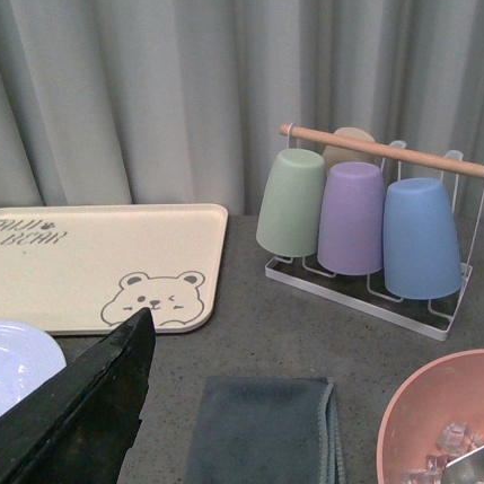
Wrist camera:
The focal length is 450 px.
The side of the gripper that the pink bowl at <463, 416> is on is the right.
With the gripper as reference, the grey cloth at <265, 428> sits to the left.
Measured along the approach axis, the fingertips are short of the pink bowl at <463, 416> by 15 centimeters.
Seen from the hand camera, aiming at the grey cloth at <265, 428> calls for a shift down.
